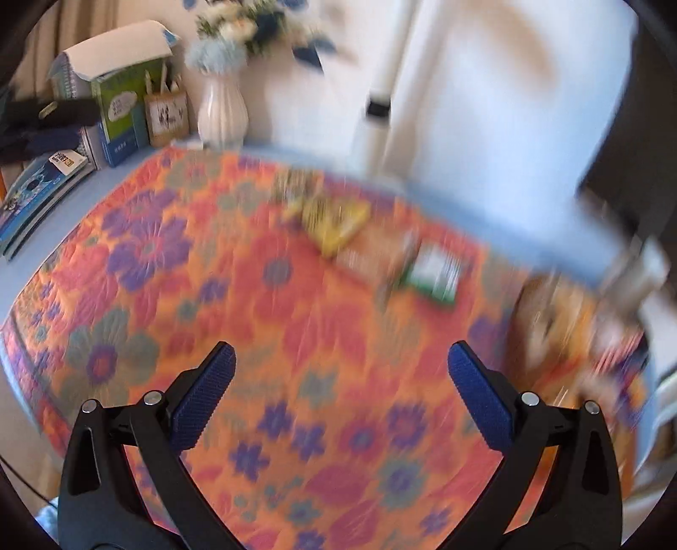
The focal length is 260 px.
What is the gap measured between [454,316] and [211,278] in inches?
10.01

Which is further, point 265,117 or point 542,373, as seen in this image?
point 265,117

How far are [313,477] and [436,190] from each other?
0.444m

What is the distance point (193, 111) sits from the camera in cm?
40.9

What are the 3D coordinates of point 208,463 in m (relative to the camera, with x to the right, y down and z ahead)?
(-0.097, 0.142, 0.135)

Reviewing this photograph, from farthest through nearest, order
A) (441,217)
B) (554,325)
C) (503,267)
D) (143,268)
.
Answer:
(441,217)
(503,267)
(143,268)
(554,325)

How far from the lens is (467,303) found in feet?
0.891

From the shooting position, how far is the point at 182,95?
355 millimetres

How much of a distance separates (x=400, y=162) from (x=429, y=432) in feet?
1.287

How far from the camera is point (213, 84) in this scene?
0.303m

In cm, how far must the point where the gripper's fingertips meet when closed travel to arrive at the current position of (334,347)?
9.2

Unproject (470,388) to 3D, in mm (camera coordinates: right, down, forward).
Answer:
(50, 45, 84)

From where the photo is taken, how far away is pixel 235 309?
0.222 metres

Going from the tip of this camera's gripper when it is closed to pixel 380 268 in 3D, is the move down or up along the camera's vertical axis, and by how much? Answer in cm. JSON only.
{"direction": "up", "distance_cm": 3.9}

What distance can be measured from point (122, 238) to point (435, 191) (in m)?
0.487

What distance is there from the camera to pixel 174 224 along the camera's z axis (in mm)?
269

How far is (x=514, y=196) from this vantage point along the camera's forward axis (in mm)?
370

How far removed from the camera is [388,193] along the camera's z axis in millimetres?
340

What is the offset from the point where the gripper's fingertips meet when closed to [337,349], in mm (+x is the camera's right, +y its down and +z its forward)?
(-3, 30, 87)

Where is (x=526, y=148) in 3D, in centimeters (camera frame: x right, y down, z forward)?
(29.8, -19.6, 30.2)

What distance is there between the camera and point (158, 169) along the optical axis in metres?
0.328

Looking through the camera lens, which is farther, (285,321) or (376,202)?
(376,202)

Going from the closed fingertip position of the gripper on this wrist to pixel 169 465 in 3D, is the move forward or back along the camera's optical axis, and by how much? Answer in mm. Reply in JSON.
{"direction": "back", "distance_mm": 91}

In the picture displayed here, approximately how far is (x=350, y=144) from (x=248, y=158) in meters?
0.171

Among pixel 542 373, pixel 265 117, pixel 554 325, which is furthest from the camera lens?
pixel 265 117

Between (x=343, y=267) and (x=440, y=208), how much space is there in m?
0.224
